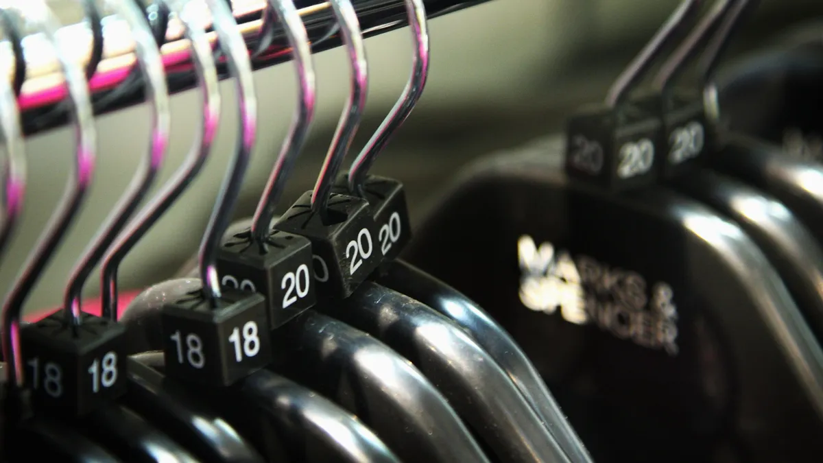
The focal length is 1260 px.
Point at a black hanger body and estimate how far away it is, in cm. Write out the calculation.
Location: (269, 405)
Opposite edges: (121, 319), (398, 459)
Span in pixels = sqrt((398 - 121)^2 + (459 - 319)^2) = 310 px
Real span ≈ 6.5 cm
Depth = focal length * real span / span in pixels = 1260 * 6.5 / 310 = 26.4 cm
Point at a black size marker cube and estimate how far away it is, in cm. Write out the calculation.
Location: (215, 337)
Opposite edges: (163, 347), (267, 327)
Span in pixels = sqrt((267 - 163)^2 + (347 - 327)^2) = 106 px
Real span ≈ 2.2 cm
Depth = focal length * real span / span in pixels = 1260 * 2.2 / 106 = 26.2 cm
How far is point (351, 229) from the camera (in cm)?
28.1
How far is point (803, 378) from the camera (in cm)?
33.8
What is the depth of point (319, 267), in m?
0.283
